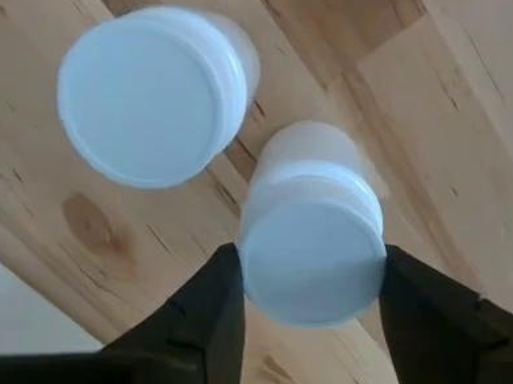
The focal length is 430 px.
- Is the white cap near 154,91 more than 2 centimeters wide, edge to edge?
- Yes
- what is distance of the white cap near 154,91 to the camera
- 0.086 meters or so.
